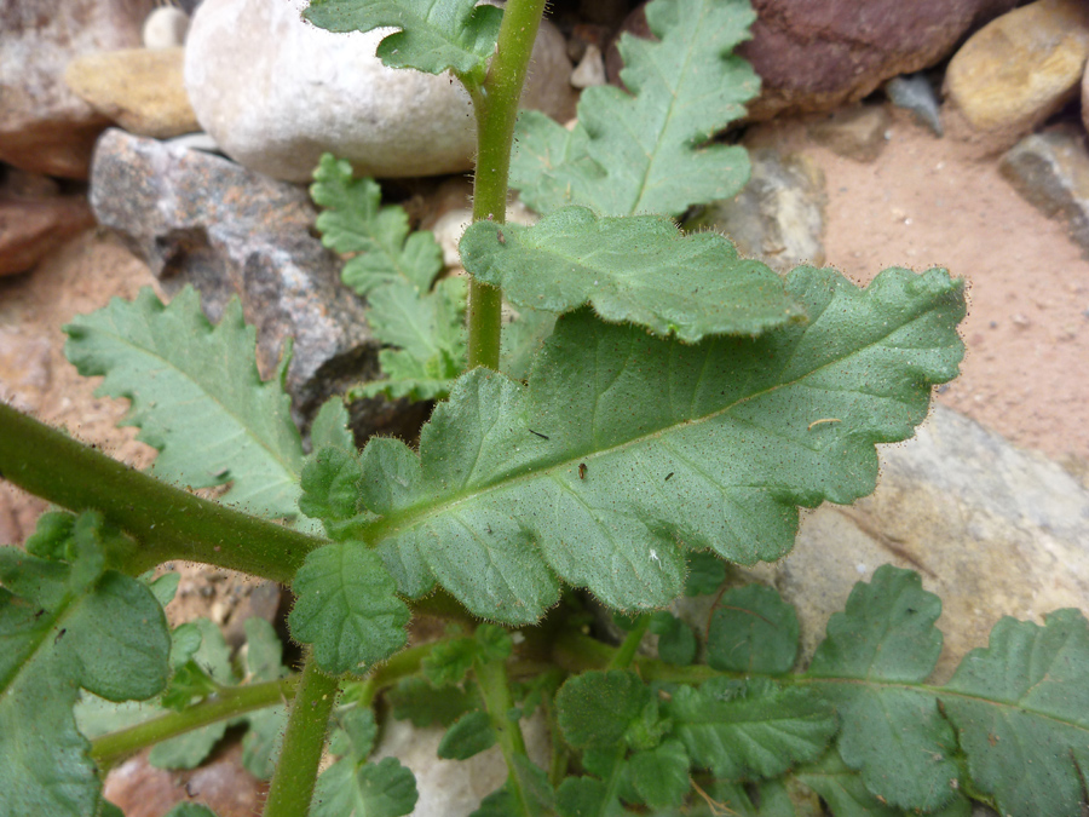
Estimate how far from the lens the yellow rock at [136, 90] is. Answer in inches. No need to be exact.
8 in
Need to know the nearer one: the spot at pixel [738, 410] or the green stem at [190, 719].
the spot at pixel [738, 410]
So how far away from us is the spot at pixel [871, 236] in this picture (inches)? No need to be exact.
6 in
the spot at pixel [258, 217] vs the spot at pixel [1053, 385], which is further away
the spot at pixel [258, 217]
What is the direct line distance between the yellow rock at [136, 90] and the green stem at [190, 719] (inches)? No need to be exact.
6 in
